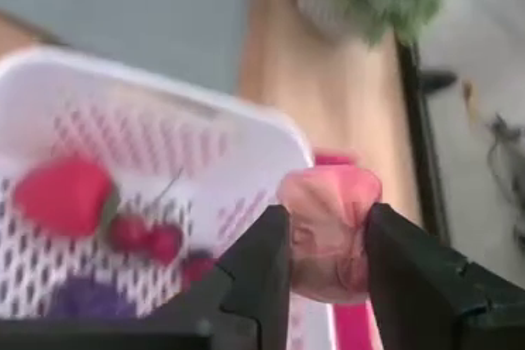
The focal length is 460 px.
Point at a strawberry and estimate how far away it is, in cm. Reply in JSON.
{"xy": [65, 196], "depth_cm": 20.0}
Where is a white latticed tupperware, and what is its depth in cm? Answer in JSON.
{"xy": [65, 102], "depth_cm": 18.9}
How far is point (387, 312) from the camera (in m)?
0.087
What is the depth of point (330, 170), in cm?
10.9
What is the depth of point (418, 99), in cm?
50.6
